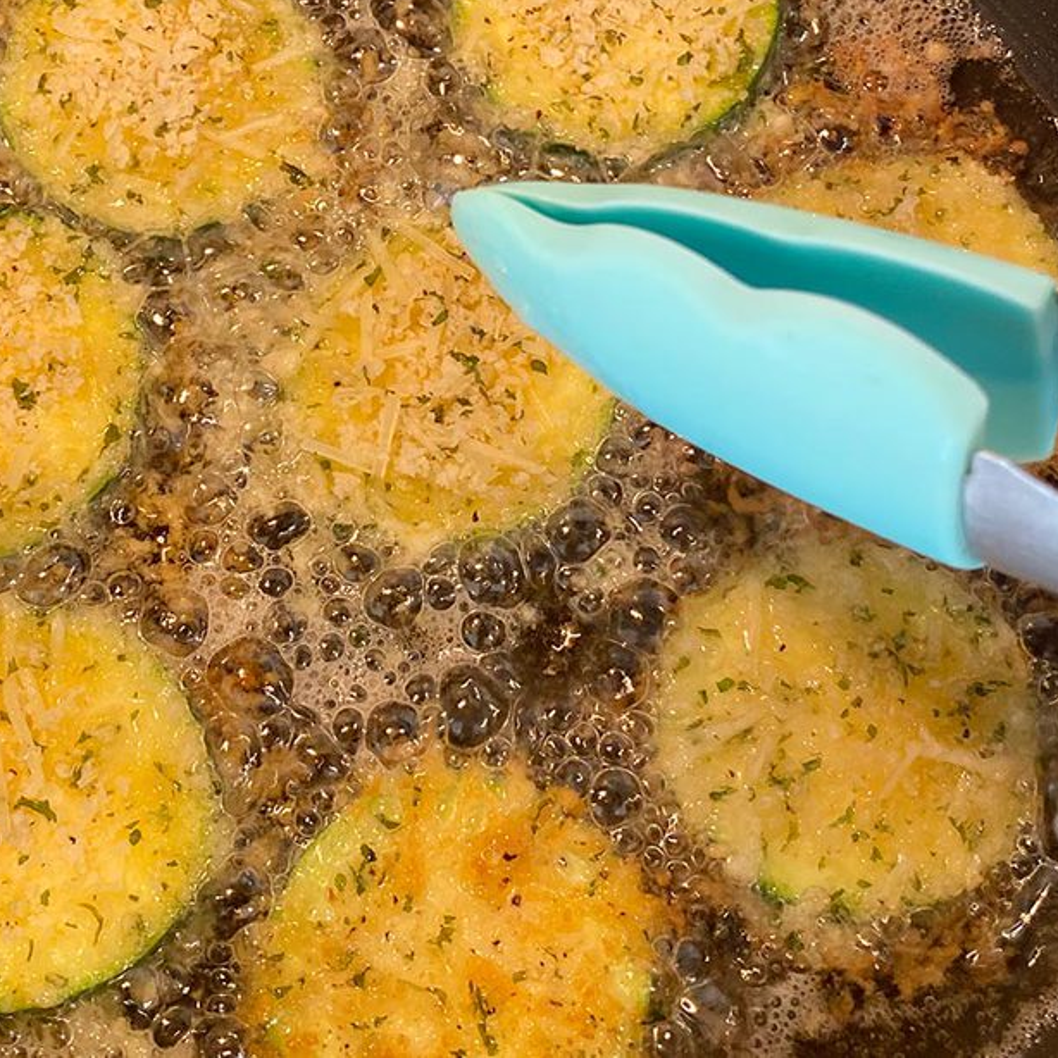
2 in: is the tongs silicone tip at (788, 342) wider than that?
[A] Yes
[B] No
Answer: B
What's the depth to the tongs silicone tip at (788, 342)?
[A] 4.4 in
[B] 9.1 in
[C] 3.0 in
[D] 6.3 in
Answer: B
